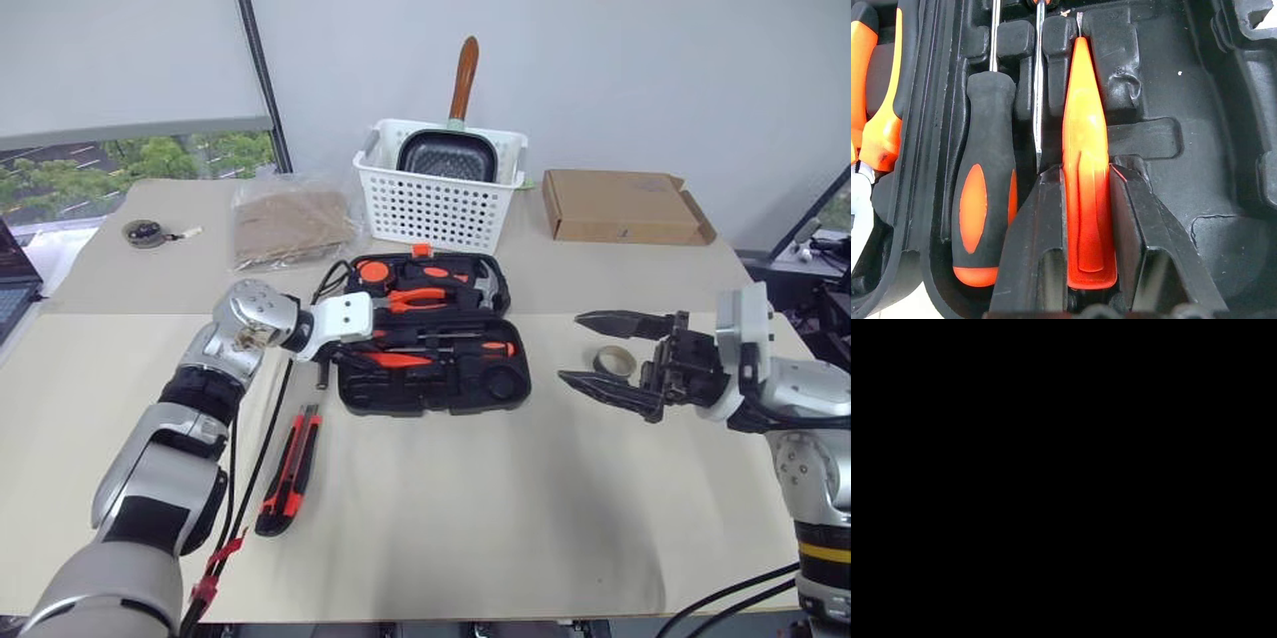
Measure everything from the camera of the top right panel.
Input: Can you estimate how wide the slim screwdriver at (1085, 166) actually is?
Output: Roughly 1.6 centimetres
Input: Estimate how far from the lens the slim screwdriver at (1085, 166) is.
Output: Roughly 9.1 centimetres
